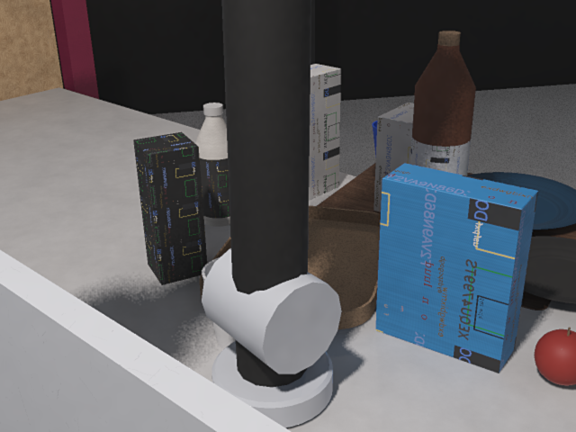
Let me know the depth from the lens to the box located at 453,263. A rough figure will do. 30 inches.
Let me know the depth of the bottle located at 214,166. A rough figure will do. 44 inches.
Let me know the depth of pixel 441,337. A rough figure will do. 32 inches.
